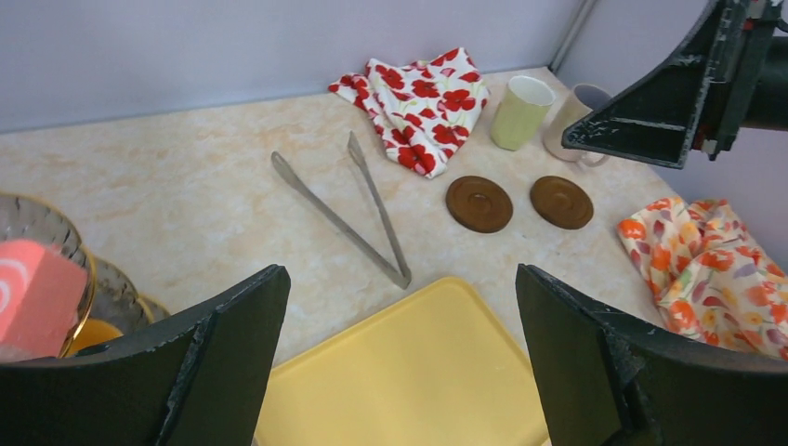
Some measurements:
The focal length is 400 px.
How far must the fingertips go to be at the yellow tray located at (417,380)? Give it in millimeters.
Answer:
Distance is 349 millimeters.
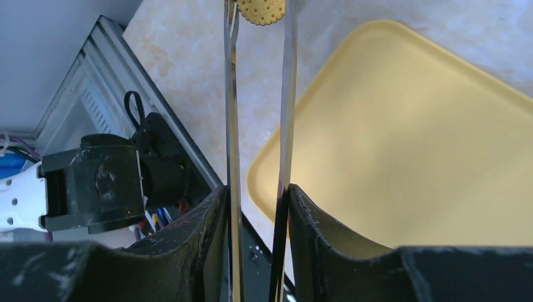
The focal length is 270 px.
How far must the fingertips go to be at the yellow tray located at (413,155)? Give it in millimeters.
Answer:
Distance is 159 millimeters.
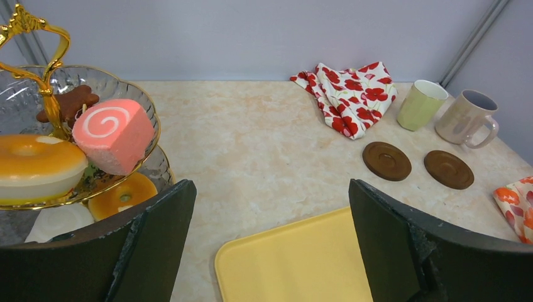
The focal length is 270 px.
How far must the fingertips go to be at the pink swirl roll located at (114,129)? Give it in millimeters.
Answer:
Distance is 144 millimeters.
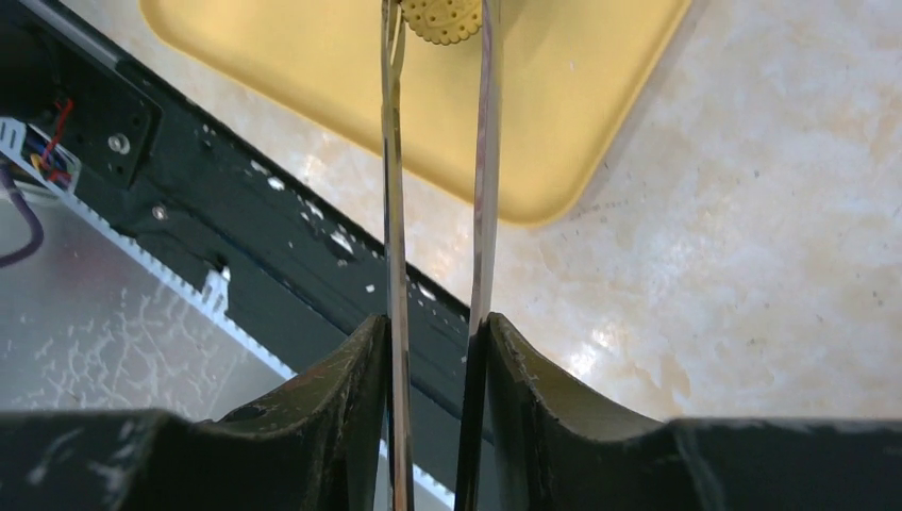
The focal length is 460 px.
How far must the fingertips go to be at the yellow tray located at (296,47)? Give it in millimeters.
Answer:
Distance is 219 millimeters.
